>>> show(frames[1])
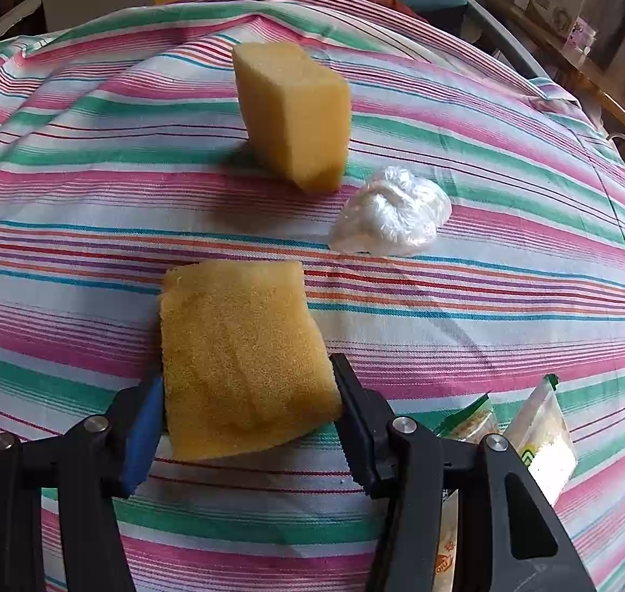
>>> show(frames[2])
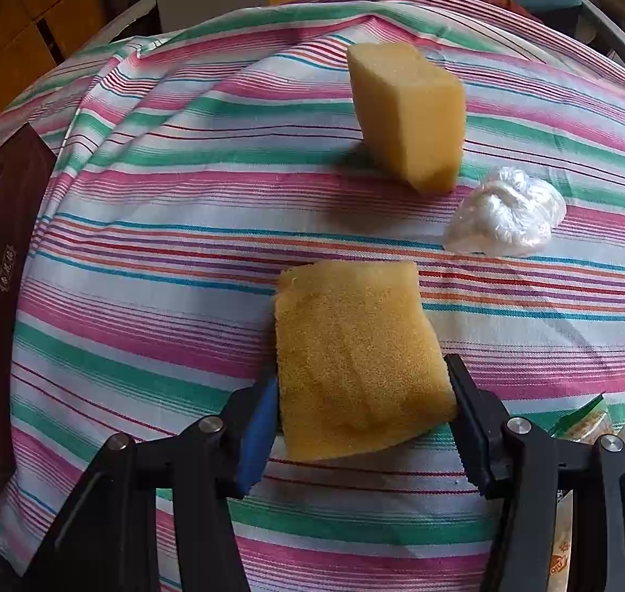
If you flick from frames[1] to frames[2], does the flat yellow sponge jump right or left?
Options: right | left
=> right
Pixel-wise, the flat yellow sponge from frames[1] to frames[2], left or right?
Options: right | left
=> right
